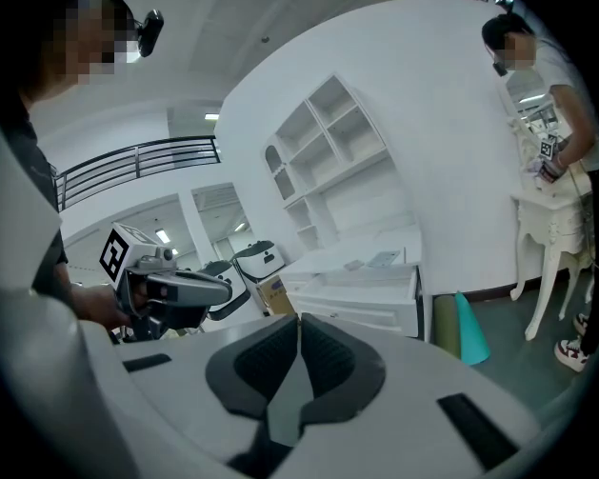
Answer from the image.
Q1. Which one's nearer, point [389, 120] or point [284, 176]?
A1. Point [389, 120].

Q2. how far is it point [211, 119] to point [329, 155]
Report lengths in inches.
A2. 136.8 in.

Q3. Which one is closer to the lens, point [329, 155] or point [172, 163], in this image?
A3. Point [329, 155].

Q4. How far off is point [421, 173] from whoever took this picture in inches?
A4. 28.8 in.

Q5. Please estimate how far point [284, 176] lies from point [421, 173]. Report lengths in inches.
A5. 42.3 in.

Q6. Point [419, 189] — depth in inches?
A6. 30.4 in.

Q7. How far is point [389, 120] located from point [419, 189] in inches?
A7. 20.0 in.

